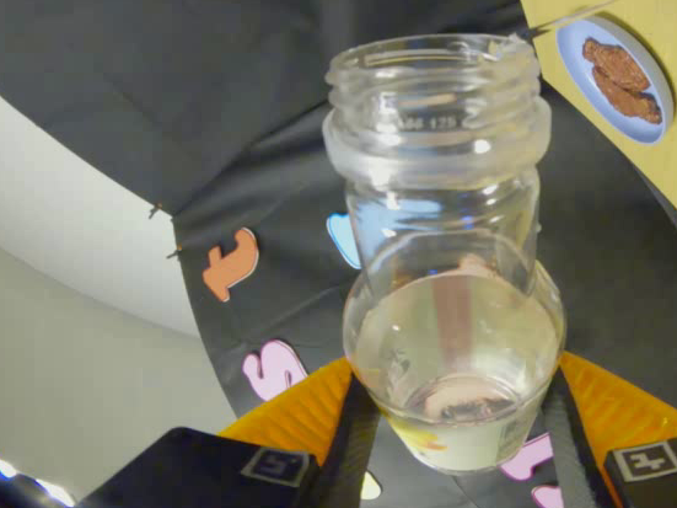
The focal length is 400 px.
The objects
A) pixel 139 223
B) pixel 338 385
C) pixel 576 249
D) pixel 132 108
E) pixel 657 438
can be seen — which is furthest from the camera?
pixel 139 223

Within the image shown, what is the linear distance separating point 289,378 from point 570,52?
0.956 m

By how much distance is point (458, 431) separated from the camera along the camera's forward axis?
0.349ft

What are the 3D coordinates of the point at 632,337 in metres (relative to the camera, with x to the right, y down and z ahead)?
(0.503, 0.198, 0.571)

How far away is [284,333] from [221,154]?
0.562m

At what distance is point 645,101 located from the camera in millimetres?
342

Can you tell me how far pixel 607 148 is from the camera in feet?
2.071

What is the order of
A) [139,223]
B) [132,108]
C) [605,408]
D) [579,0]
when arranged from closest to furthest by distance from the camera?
[605,408]
[579,0]
[132,108]
[139,223]

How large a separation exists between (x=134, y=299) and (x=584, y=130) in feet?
5.436

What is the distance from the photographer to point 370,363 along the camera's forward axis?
110 mm

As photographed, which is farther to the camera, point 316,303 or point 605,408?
point 316,303

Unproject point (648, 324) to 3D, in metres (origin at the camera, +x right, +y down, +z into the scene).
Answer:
(0.532, 0.171, 0.558)

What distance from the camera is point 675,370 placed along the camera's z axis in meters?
0.514

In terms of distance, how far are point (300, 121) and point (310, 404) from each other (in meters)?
1.005

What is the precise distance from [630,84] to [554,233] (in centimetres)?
38.9

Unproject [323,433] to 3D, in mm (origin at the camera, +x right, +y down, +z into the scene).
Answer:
(-8, 57, 103)

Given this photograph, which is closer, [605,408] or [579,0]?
[605,408]

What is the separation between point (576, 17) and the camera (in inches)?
13.65

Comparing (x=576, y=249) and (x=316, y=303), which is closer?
(x=576, y=249)

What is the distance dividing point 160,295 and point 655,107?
5.446 feet

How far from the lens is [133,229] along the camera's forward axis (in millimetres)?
1229

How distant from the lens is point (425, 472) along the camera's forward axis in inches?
28.73

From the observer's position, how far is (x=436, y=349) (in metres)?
0.099
